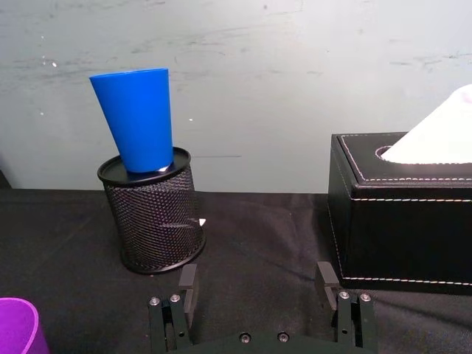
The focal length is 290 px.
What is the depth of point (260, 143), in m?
0.65
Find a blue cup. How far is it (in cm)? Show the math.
Position in the image: (135, 121)
Endpoints: (128, 71), (138, 173)
Apparent span = sqrt((138 - 128)^2 + (173 - 71)^2) = 102 px
Real span ≈ 8.4 cm
Distance = focal length * real span / apparent span = 290 * 8.4 / 102 = 23.9 cm
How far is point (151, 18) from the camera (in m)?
0.58
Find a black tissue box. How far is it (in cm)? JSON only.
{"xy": [401, 206], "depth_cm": 20.0}
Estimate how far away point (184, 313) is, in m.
0.13
